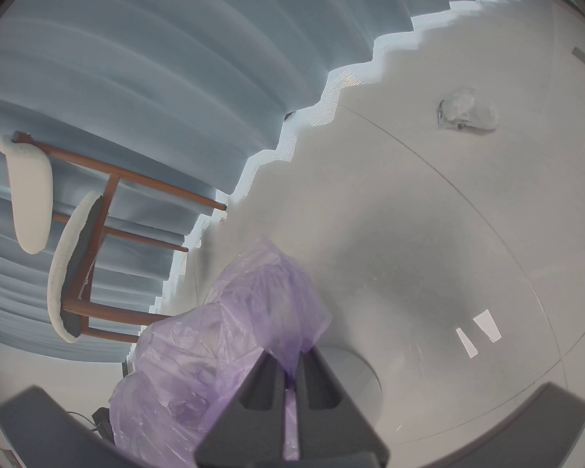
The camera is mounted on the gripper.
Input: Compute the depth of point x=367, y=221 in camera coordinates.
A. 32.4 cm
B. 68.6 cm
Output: A. 32.4 cm
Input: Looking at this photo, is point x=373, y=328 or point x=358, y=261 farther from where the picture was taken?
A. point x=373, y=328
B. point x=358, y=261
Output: B. point x=358, y=261
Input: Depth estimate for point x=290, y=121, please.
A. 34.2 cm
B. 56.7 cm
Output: B. 56.7 cm
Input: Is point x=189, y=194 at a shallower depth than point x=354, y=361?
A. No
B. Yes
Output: A. No
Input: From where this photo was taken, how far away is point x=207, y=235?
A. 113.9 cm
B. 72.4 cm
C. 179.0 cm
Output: B. 72.4 cm
